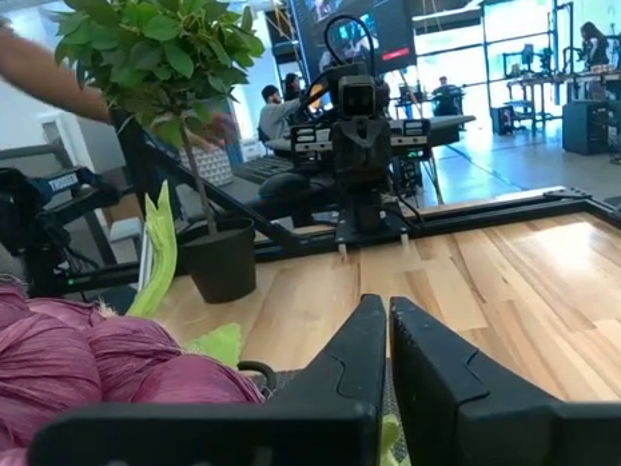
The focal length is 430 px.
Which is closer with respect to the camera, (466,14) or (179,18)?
(179,18)

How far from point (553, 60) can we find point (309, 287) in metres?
4.97

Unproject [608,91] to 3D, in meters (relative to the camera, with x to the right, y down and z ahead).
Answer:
(3.039, -1.447, 4.146)

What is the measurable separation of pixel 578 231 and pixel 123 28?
65.7 centimetres

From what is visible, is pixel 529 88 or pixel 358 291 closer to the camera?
pixel 358 291

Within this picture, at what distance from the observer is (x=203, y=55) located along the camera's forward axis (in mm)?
509

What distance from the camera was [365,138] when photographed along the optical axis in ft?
1.81

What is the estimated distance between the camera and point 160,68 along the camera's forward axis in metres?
0.49

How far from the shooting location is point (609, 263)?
510 mm

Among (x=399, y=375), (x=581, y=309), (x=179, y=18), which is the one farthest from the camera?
(x=179, y=18)

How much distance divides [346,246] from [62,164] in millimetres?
1366

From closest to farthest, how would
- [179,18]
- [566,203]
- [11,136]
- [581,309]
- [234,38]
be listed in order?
[581,309], [179,18], [234,38], [566,203], [11,136]

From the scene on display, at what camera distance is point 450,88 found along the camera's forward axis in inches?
188.01

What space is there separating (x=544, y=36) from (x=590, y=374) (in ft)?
16.85

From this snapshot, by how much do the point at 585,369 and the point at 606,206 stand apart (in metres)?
0.41

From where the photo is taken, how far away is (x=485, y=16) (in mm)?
4502

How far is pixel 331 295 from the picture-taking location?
1.936ft

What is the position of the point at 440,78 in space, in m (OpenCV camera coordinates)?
(1.471, -1.752, 4.791)

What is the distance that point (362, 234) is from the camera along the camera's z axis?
0.74m

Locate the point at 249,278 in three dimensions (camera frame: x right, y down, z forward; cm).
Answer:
(-8.9, 6.7, 65.2)

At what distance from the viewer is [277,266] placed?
0.74 meters

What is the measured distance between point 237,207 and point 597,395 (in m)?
0.58

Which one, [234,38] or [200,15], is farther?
[234,38]
